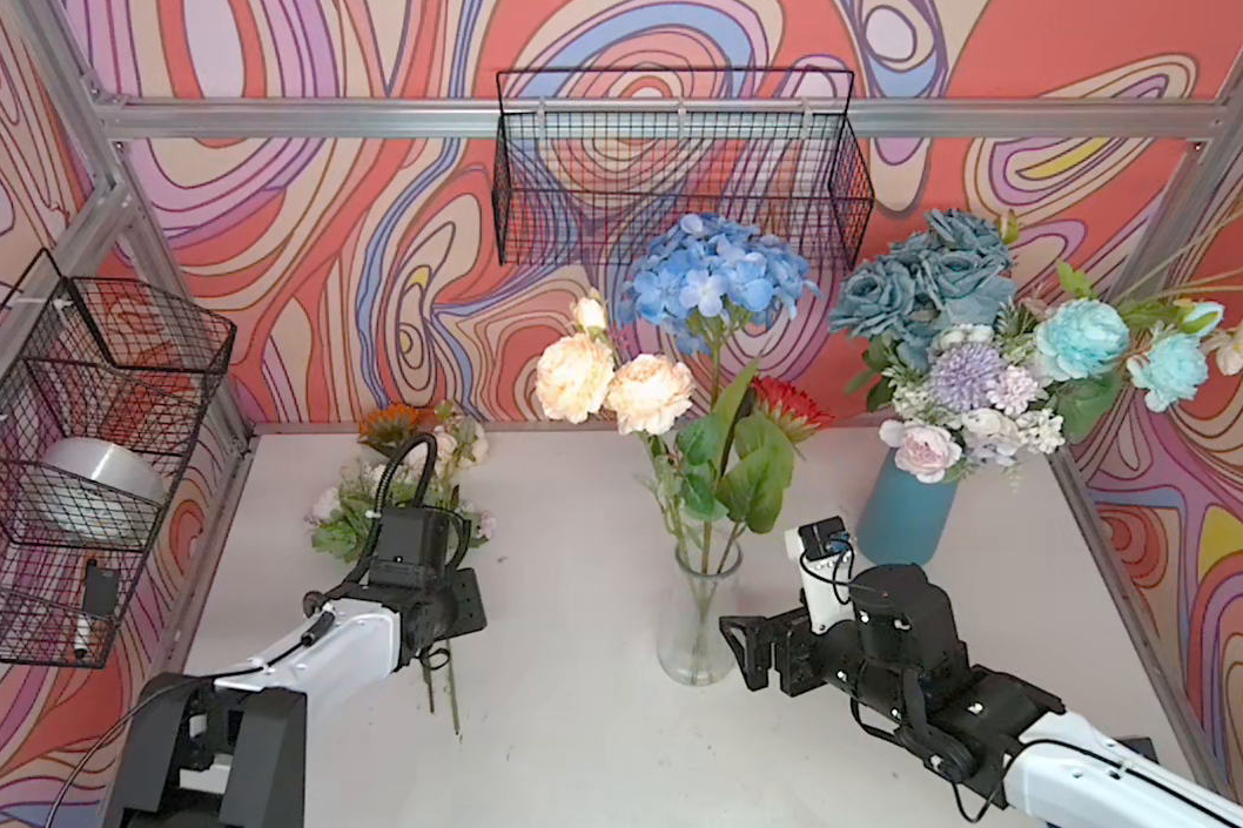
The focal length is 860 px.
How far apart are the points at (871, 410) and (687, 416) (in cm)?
27.5
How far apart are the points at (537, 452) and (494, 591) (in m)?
0.218
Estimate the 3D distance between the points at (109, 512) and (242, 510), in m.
0.417
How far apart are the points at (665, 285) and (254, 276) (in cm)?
61.7
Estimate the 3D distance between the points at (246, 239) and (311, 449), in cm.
32.7
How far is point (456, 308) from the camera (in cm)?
113.8
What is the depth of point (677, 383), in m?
0.727
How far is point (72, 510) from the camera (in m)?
0.732
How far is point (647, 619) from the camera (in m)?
1.024
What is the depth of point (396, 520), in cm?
76.0
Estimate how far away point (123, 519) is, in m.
0.739
